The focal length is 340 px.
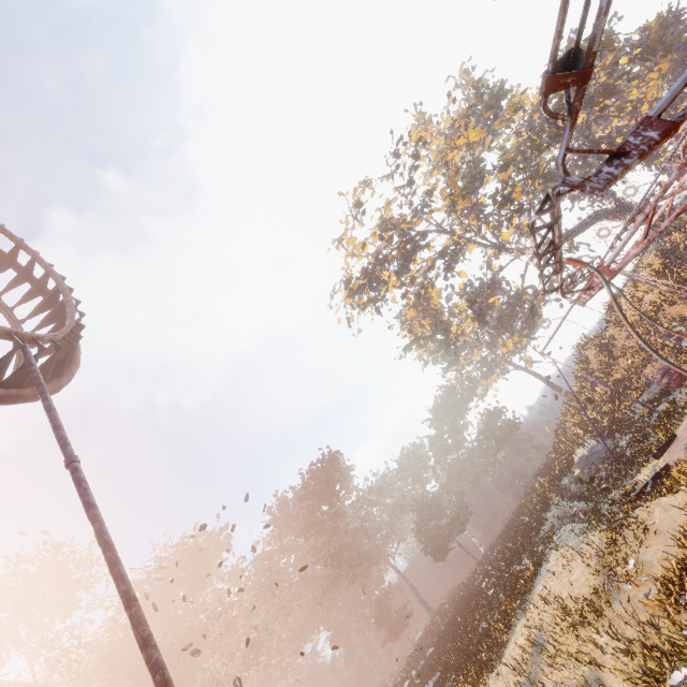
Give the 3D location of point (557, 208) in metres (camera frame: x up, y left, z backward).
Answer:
(0.85, -1.35, -2.17)

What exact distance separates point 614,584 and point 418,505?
3441 cm

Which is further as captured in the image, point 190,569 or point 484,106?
point 190,569

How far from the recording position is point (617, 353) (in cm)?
2923

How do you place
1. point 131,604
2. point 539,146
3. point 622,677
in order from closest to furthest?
point 131,604
point 622,677
point 539,146

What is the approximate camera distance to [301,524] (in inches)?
2714

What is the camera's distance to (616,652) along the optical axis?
6.64 metres

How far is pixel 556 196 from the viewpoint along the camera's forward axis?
2.04m

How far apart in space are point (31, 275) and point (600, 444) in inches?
1252

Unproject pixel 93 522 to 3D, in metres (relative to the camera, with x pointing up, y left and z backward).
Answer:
(-2.54, 3.55, -4.89)

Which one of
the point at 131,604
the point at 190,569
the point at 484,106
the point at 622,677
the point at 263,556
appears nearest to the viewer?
the point at 131,604

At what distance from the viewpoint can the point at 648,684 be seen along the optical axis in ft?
16.9

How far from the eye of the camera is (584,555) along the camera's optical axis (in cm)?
1059

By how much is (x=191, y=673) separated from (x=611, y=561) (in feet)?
157

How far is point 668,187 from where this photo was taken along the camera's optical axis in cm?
337

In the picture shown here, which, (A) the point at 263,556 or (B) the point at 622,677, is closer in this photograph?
(B) the point at 622,677

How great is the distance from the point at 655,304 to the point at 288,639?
70334mm

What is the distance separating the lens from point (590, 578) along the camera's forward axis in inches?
348

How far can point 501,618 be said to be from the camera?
526 inches

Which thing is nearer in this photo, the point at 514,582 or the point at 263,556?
the point at 514,582

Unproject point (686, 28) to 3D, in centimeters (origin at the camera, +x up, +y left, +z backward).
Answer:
(4093, -4456, -4462)

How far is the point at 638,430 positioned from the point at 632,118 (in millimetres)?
46767

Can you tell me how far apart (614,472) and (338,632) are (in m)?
62.5
